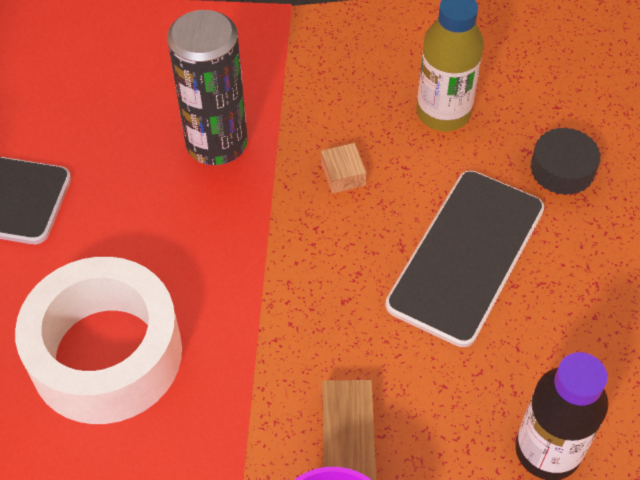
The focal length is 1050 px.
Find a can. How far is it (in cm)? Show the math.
Location: (209, 85)
Endpoints: (176, 91), (242, 83)
Apparent size = sqrt((242 - 176)^2 + (91 - 83)^2) = 66 px
True size: about 5.2 cm
Distance from the camera = focal length * true size / apparent size = 1050 * 5.2 / 66 = 82.7 cm
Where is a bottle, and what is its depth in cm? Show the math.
Location: (563, 417)
Endpoints: (530, 402), (598, 429)
Apparent size = sqrt((598 - 530)^2 + (429 - 402)^2) = 73 px
True size: about 4.5 cm
Distance from the camera = focal length * true size / apparent size = 1050 * 4.5 / 73 = 64.7 cm
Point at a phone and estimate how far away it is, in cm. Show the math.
Location: (465, 258)
Endpoints: (424, 235), (507, 279)
Apparent size = sqrt((507 - 424)^2 + (279 - 235)^2) = 94 px
True size: about 7.4 cm
Distance from the camera = focal length * true size / apparent size = 1050 * 7.4 / 94 = 82.7 cm
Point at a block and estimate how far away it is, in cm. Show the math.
Location: (343, 168)
Endpoints: (338, 147), (348, 189)
Apparent size = sqrt((348 - 338)^2 + (189 - 147)^2) = 43 px
True size: about 3.6 cm
Distance from the camera = focal length * true size / apparent size = 1050 * 3.6 / 43 = 87.9 cm
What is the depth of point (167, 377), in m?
0.761
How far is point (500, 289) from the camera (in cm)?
81.1
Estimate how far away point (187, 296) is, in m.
0.816
